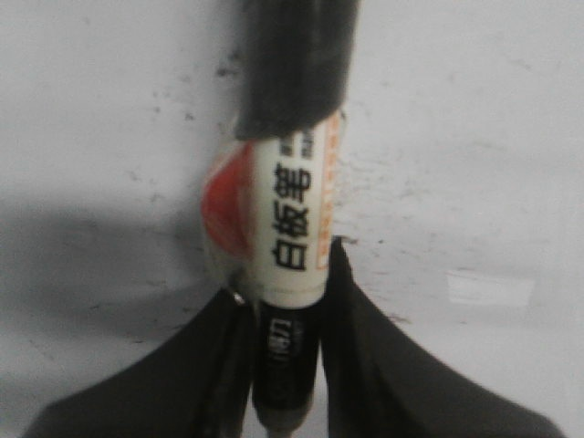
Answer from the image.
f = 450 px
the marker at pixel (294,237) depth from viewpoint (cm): 8.6
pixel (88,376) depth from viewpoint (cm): 14.5
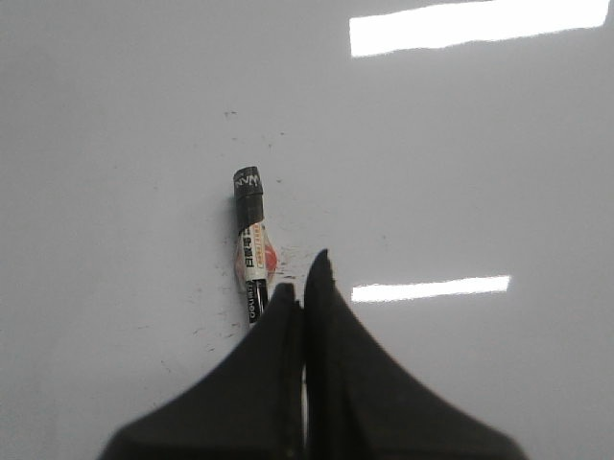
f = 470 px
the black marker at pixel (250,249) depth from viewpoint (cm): 32.2
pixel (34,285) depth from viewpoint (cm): 34.7
